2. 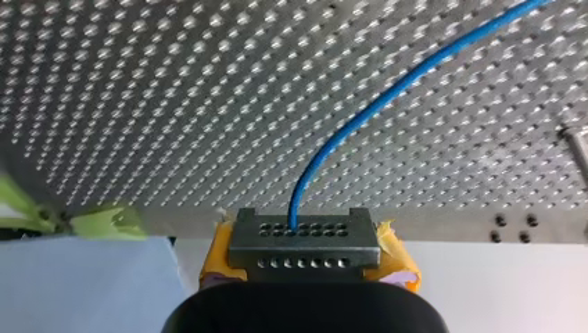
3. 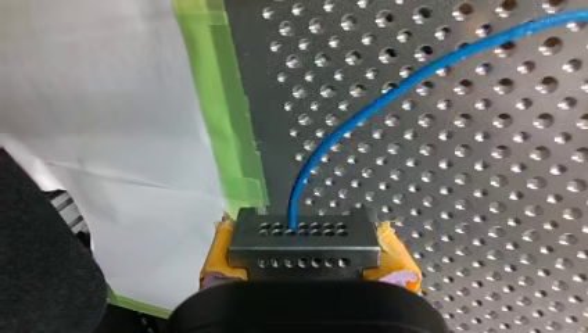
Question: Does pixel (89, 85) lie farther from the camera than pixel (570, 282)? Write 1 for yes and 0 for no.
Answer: 1

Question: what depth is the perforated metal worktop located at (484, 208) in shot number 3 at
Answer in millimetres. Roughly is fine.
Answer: 268 mm

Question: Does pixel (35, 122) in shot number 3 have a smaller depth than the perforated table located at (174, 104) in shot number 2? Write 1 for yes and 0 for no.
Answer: 0

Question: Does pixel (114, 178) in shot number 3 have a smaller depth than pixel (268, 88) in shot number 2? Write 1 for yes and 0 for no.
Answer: 0

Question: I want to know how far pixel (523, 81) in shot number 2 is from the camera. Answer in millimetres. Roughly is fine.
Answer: 304 mm

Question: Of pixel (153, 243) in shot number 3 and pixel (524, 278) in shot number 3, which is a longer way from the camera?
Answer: Pixel (153, 243) in shot number 3

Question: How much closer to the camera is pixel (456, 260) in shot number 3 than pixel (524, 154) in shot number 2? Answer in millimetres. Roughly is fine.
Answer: 56 mm

